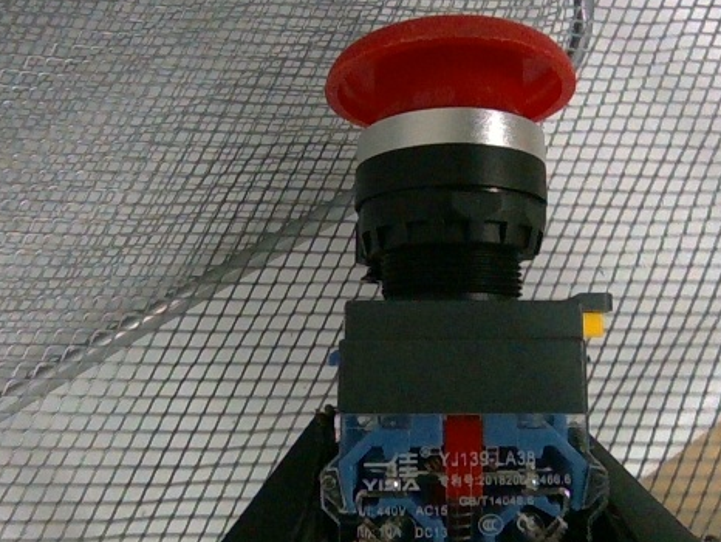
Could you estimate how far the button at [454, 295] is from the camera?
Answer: 8.5 cm
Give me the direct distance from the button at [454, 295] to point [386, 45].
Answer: 3.5 cm
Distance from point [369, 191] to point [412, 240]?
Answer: 1.0 cm
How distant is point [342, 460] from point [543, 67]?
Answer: 6.2 cm
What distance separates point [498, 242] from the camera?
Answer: 8.4 cm
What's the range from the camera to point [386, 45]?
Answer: 8.4 cm
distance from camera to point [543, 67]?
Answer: 8.9 cm
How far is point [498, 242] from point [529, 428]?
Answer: 2.5 cm
